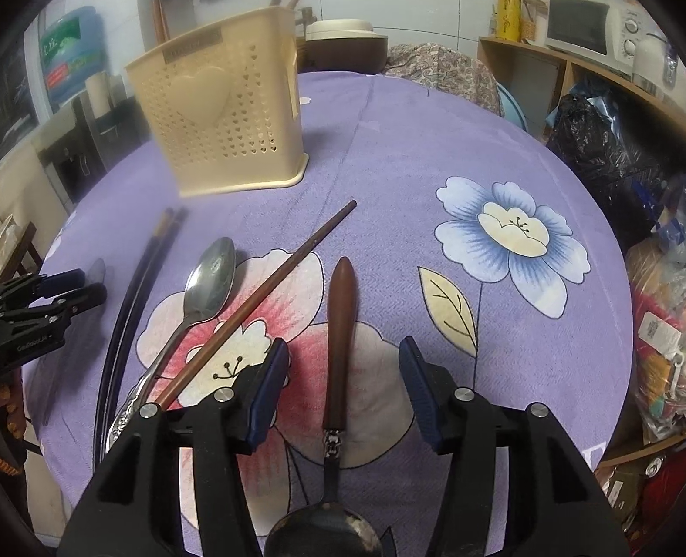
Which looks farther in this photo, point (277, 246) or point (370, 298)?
point (277, 246)

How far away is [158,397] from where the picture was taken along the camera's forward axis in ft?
0.36

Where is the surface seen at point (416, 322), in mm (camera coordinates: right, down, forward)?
(38, 23, 136)

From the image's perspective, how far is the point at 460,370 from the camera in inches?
4.63

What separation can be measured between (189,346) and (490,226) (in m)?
0.22

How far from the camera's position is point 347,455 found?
0.10m

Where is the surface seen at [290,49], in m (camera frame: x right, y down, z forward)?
(-0.041, -0.178, 0.148)

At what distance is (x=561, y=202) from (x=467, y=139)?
13.9 cm

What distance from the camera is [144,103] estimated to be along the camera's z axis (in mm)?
142

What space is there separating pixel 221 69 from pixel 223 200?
0.385 feet

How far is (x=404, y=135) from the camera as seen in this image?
275 mm

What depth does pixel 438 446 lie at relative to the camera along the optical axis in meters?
0.06

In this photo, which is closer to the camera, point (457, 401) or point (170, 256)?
point (457, 401)

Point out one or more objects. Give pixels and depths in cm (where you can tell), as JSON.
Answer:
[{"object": "microwave", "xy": [578, 25]}, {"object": "round table", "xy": [409, 137], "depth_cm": 27.3}, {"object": "wooden-handled spoon", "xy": [341, 324], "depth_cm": 13.4}, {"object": "brown chopstick", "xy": [264, 294], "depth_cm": 15.0}, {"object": "metal spoon", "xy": [211, 278], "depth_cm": 14.1}]

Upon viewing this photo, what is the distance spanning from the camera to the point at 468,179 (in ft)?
0.71

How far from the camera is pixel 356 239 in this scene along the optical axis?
17.6 centimetres

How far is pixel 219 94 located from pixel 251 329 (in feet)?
0.56
